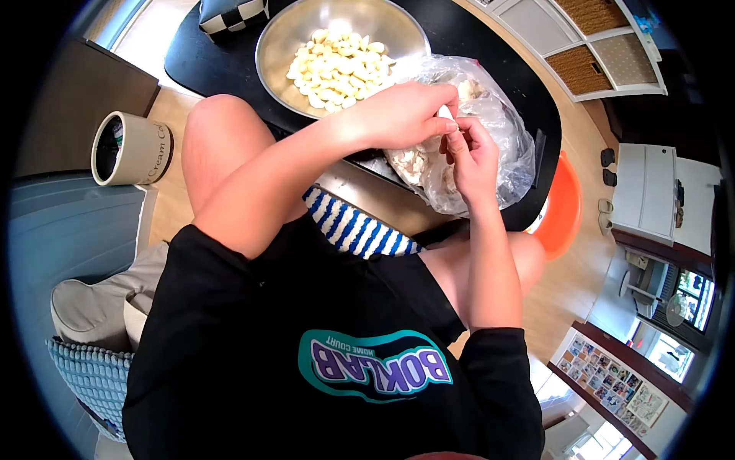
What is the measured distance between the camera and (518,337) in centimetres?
30.2

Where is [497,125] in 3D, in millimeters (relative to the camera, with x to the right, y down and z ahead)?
(189, -168, 282)

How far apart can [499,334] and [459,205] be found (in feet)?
0.725

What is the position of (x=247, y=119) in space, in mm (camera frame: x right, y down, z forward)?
(-161, -156, 249)

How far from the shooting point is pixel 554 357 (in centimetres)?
129.8

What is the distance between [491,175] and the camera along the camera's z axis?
10.33 inches

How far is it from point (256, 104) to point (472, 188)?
0.359 m

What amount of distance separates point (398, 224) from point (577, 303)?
165.7 centimetres

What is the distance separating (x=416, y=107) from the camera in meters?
0.202

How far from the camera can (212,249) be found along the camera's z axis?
0.648 feet

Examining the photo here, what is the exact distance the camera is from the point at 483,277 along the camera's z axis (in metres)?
0.315

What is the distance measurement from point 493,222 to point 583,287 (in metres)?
1.843

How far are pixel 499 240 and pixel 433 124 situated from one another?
184 millimetres

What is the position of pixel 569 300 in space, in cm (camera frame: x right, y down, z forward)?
(145.0, 45.0, 120.4)

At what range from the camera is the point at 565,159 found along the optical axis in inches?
22.57

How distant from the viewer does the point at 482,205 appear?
0.281 m

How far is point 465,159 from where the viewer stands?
0.260 metres

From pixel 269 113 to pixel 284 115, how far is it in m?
0.027
